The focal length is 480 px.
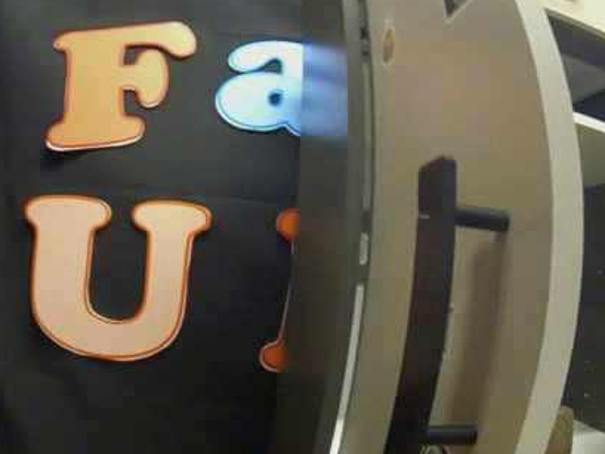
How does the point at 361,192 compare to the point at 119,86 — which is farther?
the point at 119,86

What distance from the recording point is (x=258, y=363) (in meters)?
0.784

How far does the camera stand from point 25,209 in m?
0.722

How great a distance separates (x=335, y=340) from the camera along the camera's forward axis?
402 millimetres

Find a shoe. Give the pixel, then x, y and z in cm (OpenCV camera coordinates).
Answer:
(556, 438), at (30.8, 24.5, 43.4)

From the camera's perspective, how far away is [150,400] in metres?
0.733

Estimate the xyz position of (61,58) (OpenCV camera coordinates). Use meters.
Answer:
(-0.437, -0.393, 0.785)

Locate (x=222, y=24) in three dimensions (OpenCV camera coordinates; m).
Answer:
(-0.131, -0.464, 0.863)

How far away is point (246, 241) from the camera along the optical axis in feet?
2.619

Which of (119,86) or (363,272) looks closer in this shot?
(363,272)

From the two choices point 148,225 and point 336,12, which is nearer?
point 336,12

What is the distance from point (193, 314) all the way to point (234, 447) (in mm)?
293

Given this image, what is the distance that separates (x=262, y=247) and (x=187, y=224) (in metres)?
0.136

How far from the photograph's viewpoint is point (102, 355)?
0.720m

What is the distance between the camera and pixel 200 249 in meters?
0.778

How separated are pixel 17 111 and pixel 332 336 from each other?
2.432 feet

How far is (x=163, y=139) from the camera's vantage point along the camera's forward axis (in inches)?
31.17

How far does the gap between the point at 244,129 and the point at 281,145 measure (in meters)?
0.073
